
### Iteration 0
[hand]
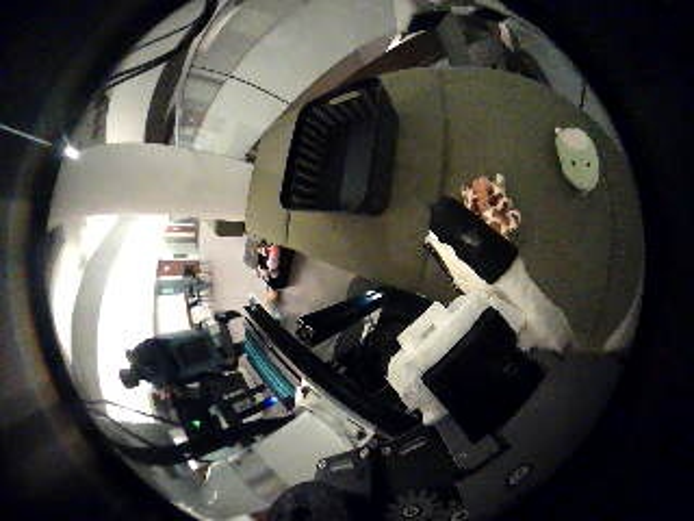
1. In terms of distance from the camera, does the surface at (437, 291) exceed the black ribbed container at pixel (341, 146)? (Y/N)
N
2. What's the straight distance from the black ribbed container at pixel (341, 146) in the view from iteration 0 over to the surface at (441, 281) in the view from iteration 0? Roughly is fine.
About 52 cm

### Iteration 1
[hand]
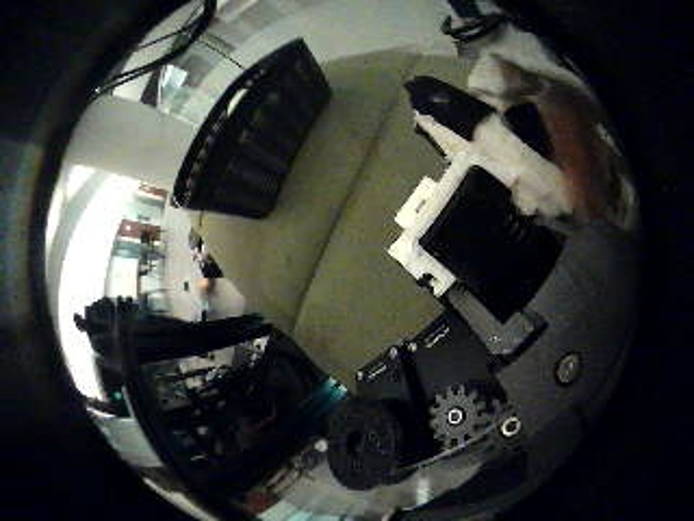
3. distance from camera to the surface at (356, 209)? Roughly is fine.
About 22 cm
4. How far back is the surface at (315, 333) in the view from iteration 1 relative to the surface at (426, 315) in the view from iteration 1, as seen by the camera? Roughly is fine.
About 6 cm
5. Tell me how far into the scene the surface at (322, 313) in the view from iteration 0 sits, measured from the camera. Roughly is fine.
About 33 cm
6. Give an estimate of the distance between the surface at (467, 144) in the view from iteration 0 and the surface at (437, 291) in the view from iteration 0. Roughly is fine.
About 37 cm
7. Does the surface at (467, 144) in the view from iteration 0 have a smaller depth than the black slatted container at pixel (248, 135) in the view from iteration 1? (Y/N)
N
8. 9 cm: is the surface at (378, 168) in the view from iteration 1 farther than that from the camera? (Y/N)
Y
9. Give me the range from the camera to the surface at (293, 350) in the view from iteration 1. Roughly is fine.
About 38 cm
